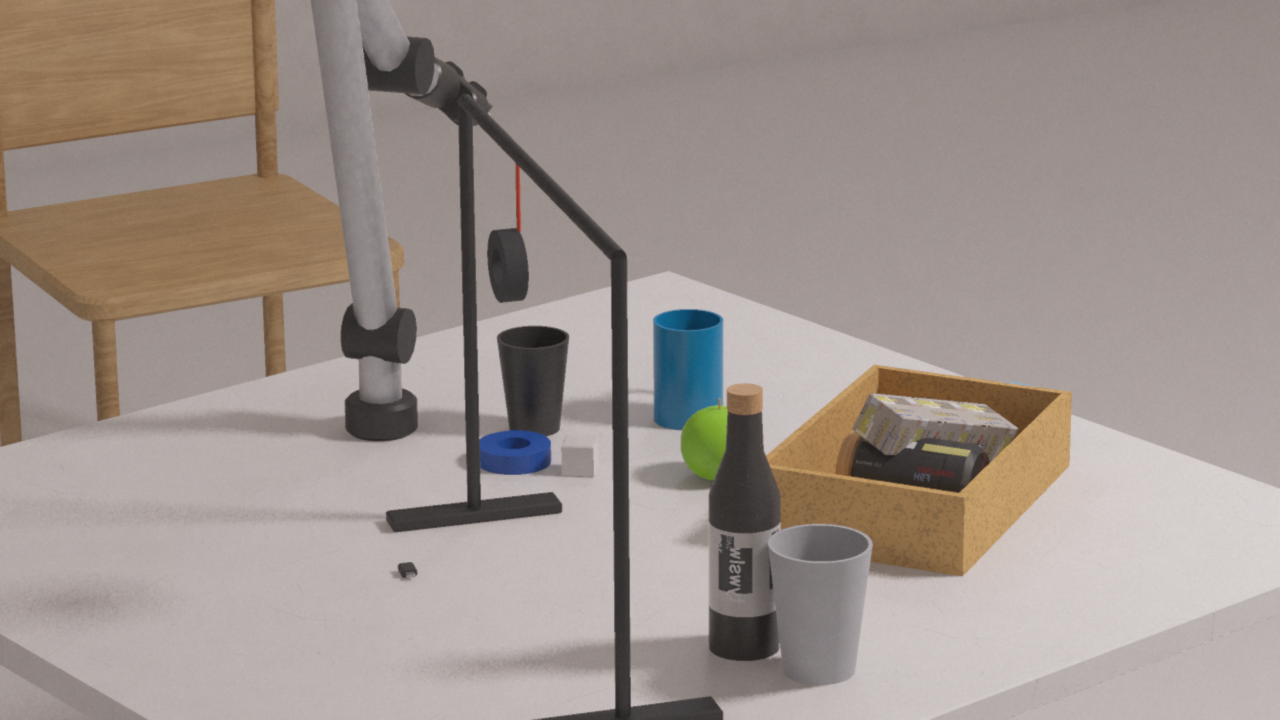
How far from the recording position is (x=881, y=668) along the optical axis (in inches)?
123.52

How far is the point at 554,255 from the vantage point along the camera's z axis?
20.428ft

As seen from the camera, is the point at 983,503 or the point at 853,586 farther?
the point at 983,503

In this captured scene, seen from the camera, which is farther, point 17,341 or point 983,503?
point 17,341

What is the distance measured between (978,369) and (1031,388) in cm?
211.0

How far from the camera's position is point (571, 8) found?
717.4 centimetres

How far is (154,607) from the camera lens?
3.27 m

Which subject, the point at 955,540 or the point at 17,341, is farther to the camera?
the point at 17,341

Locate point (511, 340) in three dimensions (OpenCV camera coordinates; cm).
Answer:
(-12.6, -1.9, 368.3)

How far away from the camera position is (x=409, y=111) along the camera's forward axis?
23.197ft

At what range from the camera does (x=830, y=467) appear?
139.34 inches

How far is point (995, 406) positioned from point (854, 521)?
0.965 feet

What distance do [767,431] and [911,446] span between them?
28.7 cm

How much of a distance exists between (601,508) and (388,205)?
10.071ft

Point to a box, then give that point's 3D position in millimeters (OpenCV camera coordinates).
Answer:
[931,421], at (265, 56, 3426)

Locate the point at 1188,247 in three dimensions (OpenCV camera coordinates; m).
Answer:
(0.909, -0.187, 6.244)

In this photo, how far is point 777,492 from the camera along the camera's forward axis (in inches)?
123.13

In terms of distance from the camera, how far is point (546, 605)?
10.728 feet
